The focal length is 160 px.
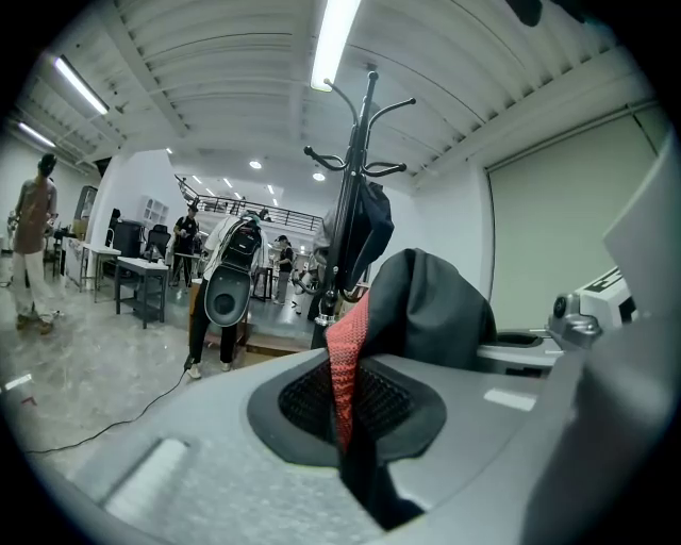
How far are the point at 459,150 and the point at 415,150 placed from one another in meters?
0.571

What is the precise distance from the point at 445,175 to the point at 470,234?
979 millimetres

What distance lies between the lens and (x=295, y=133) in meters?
1.707

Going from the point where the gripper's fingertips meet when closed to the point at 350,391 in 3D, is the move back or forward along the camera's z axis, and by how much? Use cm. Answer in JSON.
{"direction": "back", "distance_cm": 2.4}

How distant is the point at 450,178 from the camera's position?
165.9cm

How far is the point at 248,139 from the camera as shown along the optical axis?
174.9 centimetres

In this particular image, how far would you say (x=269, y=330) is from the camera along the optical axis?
1999 mm

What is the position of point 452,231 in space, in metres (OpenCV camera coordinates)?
(1.303, -0.446, 1.615)

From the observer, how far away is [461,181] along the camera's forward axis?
1501 millimetres

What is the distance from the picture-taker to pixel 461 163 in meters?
1.483

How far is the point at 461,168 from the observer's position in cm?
149.2

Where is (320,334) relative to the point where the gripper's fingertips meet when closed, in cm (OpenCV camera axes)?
(-5.4, 10.0, 25.4)

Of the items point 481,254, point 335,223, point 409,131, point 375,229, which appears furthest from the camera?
point 409,131

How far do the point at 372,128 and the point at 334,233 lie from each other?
205.0cm

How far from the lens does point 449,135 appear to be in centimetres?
134.6

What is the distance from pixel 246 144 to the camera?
181.0cm

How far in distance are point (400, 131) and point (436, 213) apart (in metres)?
1.134

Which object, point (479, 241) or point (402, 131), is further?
point (402, 131)

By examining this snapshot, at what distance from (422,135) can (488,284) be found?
184.5 centimetres

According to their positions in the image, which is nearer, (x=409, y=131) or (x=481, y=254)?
(x=481, y=254)

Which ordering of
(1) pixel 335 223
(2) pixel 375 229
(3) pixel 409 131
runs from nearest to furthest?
(2) pixel 375 229 → (1) pixel 335 223 → (3) pixel 409 131

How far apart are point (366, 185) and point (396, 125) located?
1916 millimetres

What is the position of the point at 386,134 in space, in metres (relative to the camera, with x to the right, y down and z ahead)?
(0.578, -1.683, 1.607)

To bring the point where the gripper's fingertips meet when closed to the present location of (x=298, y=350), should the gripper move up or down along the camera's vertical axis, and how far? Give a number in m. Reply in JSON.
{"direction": "down", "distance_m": 0.869}

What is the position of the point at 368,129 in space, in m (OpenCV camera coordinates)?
(0.087, -0.428, 0.393)

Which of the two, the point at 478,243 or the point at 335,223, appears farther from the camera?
the point at 478,243

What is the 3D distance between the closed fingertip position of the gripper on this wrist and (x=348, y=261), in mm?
258
